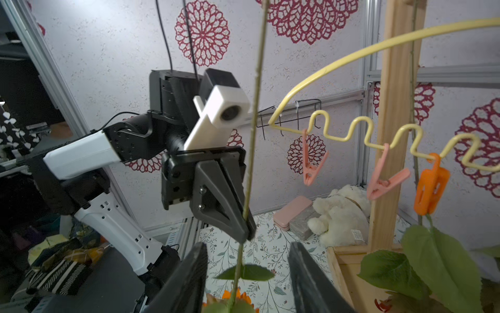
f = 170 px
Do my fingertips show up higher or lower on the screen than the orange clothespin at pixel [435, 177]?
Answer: lower
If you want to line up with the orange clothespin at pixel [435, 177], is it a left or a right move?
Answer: right
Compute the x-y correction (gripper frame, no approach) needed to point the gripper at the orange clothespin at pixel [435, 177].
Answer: right by 21.2cm and down by 2.4cm
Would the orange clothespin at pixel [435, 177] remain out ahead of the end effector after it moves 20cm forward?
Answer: no
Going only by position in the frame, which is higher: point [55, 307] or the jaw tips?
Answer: the jaw tips
